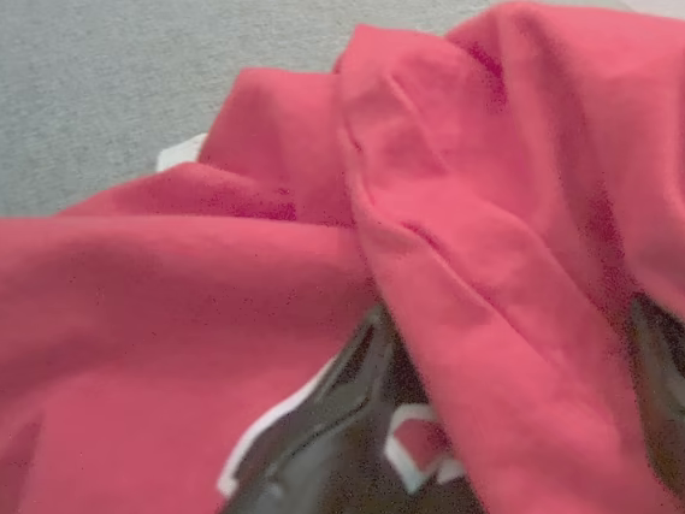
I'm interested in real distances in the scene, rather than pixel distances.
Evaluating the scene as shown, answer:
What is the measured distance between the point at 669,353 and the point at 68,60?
9.47 inches

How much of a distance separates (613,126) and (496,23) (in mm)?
32

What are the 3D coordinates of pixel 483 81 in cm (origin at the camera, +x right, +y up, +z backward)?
(2.7, 3.5, -11.4)

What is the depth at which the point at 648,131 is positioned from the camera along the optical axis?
0.09m

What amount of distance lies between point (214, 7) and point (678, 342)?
254 millimetres

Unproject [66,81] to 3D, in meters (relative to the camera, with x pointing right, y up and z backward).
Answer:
(-0.094, 0.062, -0.242)

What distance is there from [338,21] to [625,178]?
0.687ft

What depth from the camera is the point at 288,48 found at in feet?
0.83

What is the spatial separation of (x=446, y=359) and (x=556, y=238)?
30 mm

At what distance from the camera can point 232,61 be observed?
24.7 centimetres

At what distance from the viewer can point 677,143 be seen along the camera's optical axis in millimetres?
87

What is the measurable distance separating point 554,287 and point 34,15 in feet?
0.87

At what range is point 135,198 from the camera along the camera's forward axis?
135 mm

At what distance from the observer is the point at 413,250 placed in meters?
0.10

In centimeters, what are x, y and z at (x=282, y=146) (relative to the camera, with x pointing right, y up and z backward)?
(-1.2, 2.3, -13.4)

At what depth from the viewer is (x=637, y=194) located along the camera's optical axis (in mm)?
88

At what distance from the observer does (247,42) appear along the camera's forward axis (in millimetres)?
257

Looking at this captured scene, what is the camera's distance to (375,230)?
0.10 m

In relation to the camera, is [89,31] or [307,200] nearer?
[307,200]

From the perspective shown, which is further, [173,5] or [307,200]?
[173,5]
